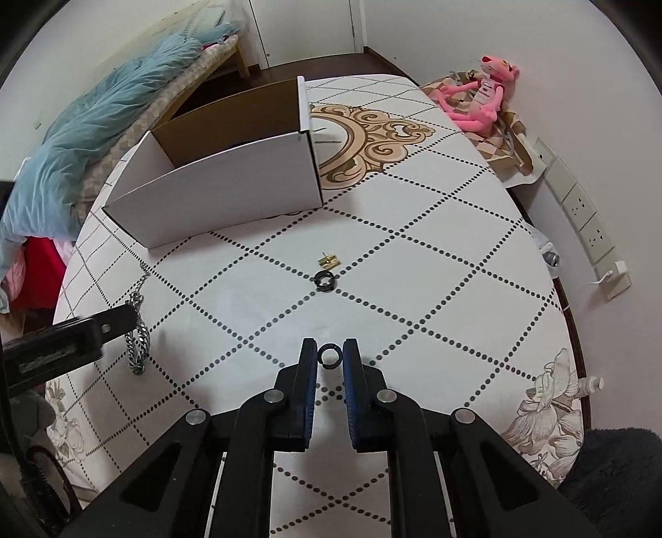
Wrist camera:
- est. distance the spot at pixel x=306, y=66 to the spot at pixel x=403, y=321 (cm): 222.9
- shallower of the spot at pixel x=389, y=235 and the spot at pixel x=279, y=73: spot at pixel x=389, y=235
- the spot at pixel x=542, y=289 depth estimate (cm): 13.9
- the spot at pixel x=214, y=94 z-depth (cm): 149.3
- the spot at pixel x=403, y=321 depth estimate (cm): 14.7
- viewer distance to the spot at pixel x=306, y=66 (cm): 151.0
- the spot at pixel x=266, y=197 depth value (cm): 17.5
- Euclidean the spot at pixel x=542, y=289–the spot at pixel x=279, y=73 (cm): 223.8
